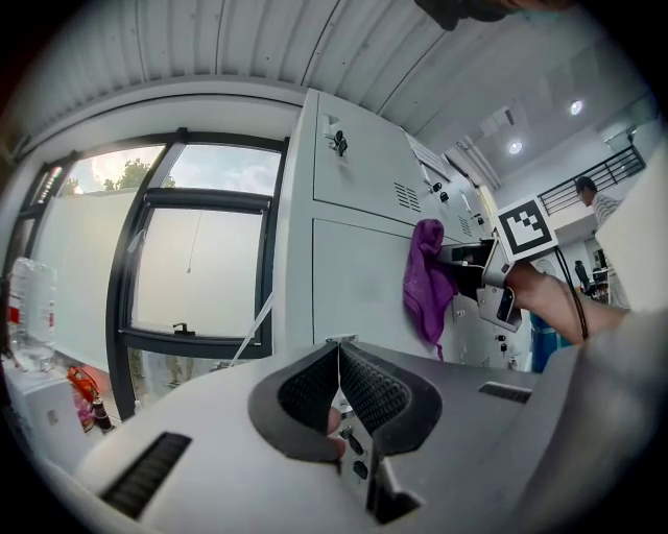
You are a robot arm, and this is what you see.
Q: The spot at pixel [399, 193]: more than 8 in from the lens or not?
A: Yes
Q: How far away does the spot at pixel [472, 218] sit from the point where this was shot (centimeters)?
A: Maybe 48.0 cm.
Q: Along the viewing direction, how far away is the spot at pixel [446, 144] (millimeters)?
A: 1157 mm or so.
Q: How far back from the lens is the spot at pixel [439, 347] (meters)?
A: Depth: 0.230 m.
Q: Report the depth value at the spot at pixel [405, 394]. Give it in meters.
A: Its depth is about 0.052 m.
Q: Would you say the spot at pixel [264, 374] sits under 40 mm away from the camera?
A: No
